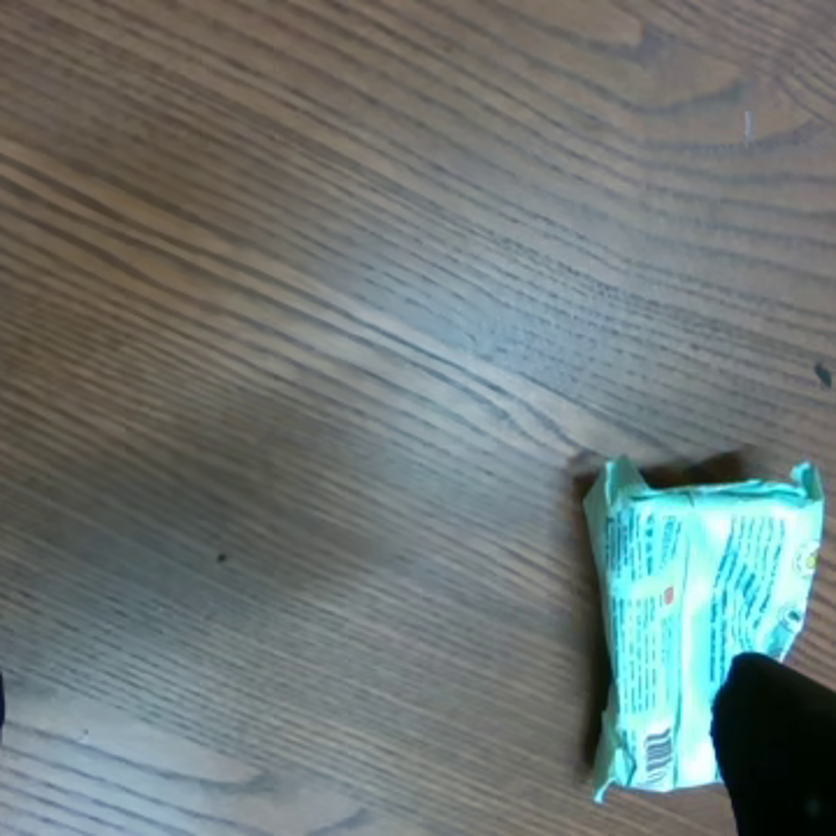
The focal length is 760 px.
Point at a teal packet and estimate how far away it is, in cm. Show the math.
Location: (707, 546)
Endpoints: (607, 629), (802, 621)
Span in pixels = √((802 - 607)² + (629 - 621)²) = 195 px
Real span ≈ 6.6 cm
Distance from the camera = focal length × real span / span in pixels = 760 × 6.6 / 195 = 25.7 cm
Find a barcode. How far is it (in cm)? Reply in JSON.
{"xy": [660, 741], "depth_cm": 25.1}
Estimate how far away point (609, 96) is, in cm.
24.8
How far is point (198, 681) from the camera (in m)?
0.259
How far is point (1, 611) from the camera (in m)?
0.250
